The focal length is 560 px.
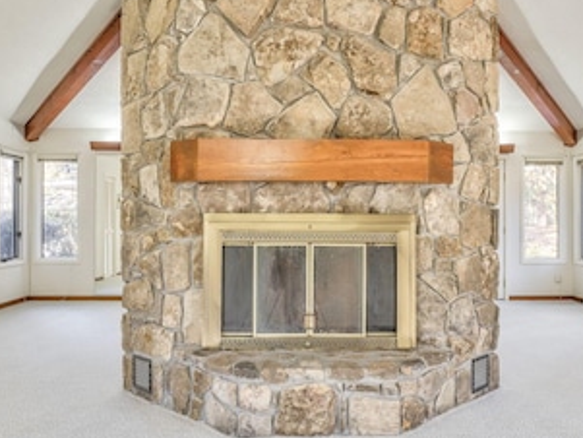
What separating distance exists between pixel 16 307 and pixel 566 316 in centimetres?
601

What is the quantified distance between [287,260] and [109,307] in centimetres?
422

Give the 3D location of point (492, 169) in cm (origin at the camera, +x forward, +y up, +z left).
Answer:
(324, 29, -119)

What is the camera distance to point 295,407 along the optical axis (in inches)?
106

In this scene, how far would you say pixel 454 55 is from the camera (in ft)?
10.2

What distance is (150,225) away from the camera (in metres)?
3.16

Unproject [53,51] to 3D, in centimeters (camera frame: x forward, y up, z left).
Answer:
(564, 165, 233)

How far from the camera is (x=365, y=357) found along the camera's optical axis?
9.13ft

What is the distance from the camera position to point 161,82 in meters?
3.09

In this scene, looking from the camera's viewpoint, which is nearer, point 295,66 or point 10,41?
point 295,66

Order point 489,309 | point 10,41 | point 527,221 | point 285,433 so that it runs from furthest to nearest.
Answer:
1. point 527,221
2. point 10,41
3. point 489,309
4. point 285,433

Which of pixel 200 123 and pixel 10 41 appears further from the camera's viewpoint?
pixel 10 41

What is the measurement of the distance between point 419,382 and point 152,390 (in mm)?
1461

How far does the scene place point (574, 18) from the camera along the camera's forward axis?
15.5 feet

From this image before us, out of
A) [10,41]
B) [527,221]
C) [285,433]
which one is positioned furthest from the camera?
[527,221]

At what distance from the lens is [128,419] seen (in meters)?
2.93

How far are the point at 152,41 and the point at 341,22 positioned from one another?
1.07 m

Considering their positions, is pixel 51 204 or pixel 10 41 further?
pixel 51 204

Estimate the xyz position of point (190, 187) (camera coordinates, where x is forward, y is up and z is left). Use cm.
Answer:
(302, 17, 53)

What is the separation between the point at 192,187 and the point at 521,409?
214 cm

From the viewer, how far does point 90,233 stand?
276 inches

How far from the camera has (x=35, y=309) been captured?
6.40m

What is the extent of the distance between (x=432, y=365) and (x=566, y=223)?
493cm
